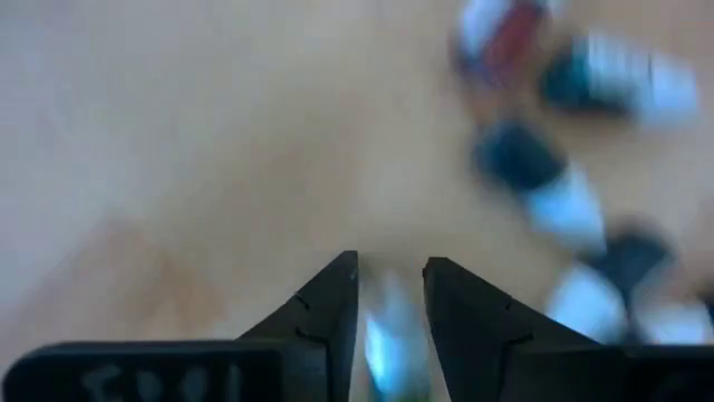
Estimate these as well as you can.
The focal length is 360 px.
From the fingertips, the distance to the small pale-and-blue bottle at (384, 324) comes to 1.9 centimeters.
